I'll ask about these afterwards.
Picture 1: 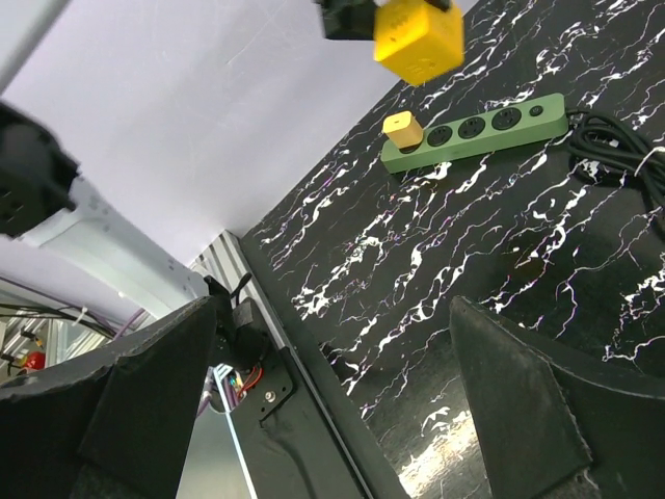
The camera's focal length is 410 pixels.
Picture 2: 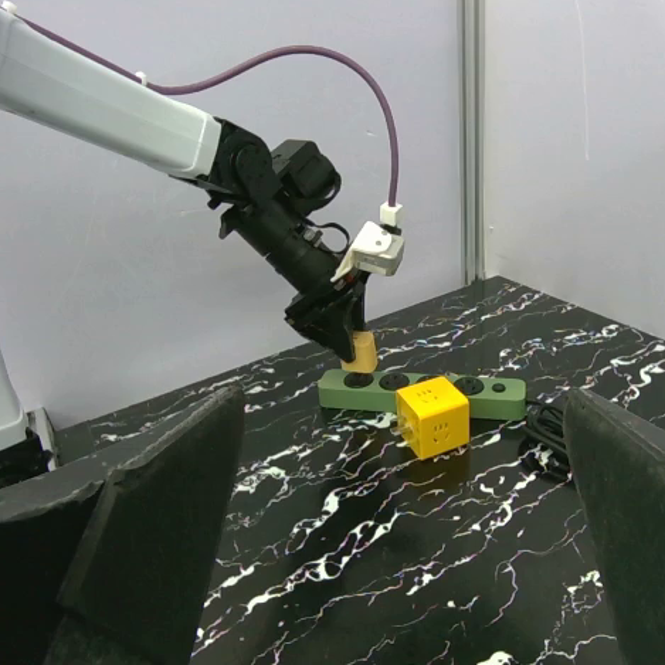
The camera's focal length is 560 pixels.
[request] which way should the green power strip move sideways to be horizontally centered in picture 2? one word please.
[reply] Left.
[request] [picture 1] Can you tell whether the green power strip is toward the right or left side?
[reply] Right.
